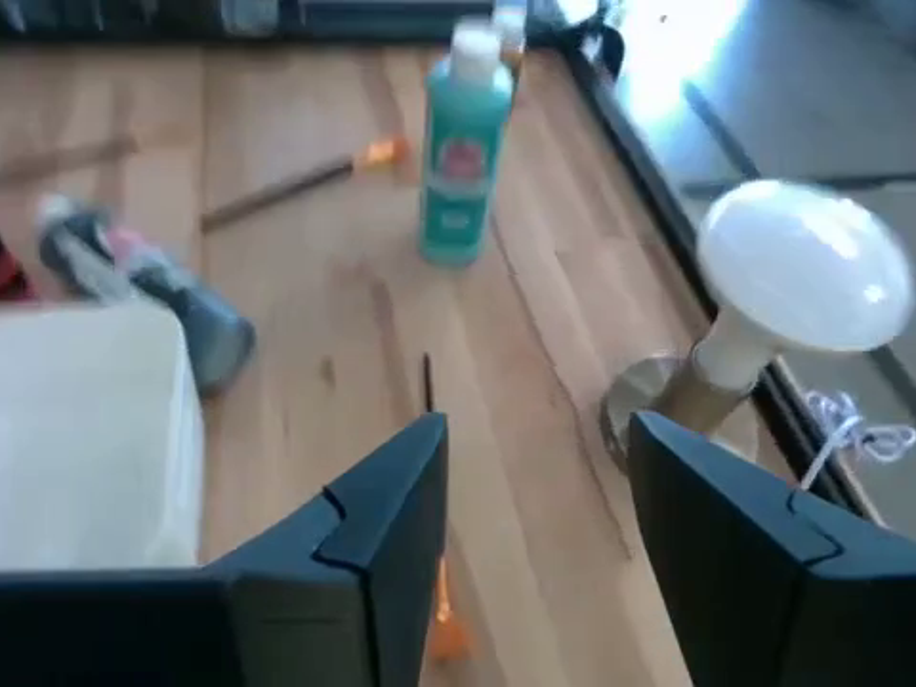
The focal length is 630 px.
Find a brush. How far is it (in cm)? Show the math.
Location: (388, 151)
Endpoints: (201, 221), (407, 144)
Apparent span = √((407 - 201)² + (221 - 144)²) = 220 px
Real span ≈ 17.7 cm
Depth = focal length × real span / apparent span = 630 × 17.7 / 220 = 50.7 cm
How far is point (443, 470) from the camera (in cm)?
9.4
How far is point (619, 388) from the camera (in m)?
0.40
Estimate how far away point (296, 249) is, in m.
0.45
